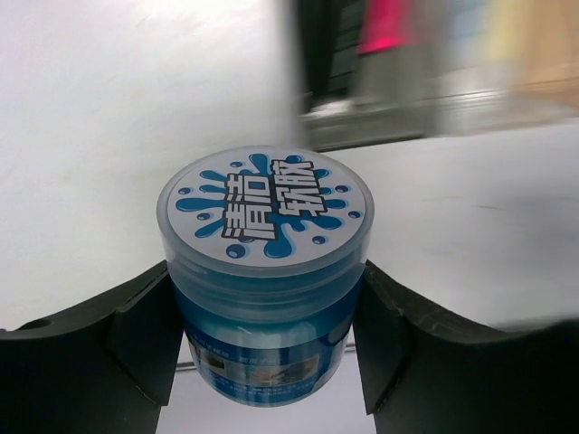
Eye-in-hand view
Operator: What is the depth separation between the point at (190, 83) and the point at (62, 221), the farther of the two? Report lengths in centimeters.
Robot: 3.8 cm.
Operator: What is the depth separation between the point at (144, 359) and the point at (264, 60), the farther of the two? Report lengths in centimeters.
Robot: 13.4 cm.
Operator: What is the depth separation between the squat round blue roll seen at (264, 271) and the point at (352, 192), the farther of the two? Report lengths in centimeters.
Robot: 2.5 cm.
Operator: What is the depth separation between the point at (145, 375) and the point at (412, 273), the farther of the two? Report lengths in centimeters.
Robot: 22.3 cm.
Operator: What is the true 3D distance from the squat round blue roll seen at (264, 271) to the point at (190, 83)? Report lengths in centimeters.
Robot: 18.8 cm.
